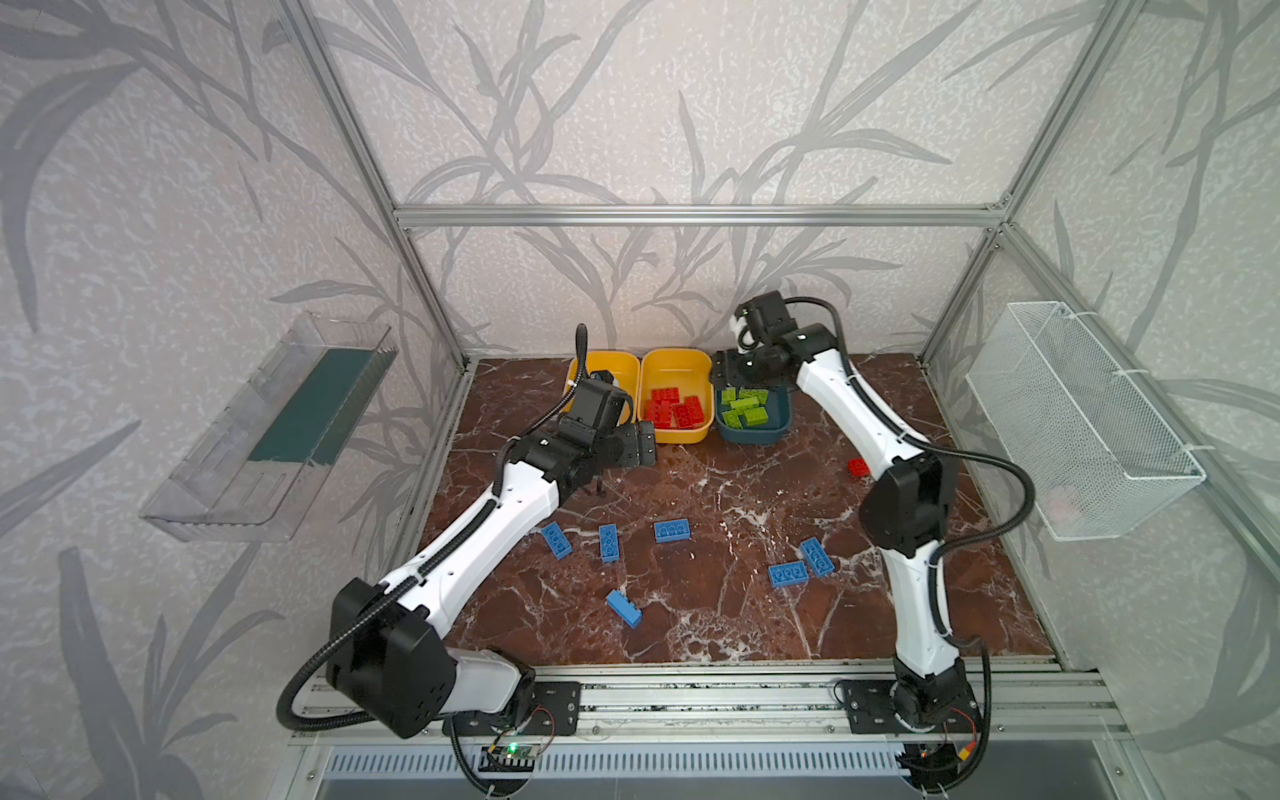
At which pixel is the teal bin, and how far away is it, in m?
(767, 434), 1.080 m
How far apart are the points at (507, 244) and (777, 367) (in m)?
0.665
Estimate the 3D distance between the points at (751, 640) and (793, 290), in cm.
73.9
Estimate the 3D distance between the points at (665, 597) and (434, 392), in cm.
73.1
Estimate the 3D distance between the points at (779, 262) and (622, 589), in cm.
74.3
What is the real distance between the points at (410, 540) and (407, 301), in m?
0.494
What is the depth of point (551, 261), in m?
1.064
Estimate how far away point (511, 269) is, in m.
1.078
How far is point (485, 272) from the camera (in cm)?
107.8
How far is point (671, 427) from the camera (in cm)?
108.7
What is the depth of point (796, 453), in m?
1.058
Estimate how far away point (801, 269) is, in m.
1.080
